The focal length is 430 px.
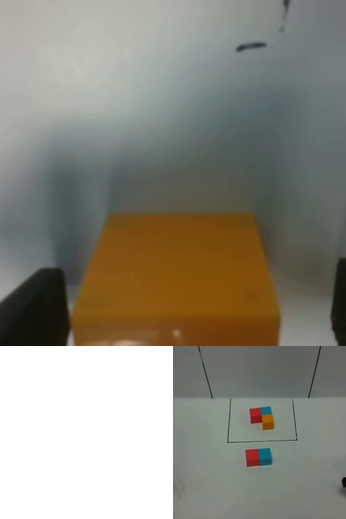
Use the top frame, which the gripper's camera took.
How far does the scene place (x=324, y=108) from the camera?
10.5cm

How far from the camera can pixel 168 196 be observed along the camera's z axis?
115 mm

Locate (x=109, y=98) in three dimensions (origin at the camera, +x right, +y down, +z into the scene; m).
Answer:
(-0.015, -0.018, 0.106)

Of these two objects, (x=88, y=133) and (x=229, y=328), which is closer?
(x=229, y=328)

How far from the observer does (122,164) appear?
11.2 cm

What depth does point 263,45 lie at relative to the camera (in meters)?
0.101

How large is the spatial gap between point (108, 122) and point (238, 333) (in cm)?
5.8

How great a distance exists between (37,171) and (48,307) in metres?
0.034

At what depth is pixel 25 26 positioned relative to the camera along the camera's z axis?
101 millimetres

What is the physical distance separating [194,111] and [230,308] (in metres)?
0.047

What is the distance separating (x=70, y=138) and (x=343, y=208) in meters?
0.073

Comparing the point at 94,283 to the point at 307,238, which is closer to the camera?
the point at 94,283

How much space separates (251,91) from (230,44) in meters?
0.012

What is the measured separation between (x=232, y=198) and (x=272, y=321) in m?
0.039

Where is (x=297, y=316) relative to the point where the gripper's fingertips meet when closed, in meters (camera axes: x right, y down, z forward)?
(0.030, 0.011, 0.008)

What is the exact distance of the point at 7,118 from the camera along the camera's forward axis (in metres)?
0.108

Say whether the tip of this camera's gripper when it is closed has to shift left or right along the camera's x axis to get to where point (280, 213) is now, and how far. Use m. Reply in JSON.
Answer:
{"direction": "right", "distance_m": 0.022}

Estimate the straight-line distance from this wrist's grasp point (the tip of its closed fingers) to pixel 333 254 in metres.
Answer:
0.039

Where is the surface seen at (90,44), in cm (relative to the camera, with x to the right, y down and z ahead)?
(-1.9, -3.0, 10.2)

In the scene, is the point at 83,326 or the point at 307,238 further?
the point at 307,238

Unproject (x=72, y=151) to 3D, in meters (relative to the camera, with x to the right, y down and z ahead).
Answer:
(-0.026, -0.006, 0.111)

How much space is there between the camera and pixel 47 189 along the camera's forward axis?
0.115m

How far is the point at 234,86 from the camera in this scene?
0.104m

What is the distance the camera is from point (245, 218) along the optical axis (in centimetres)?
11.5
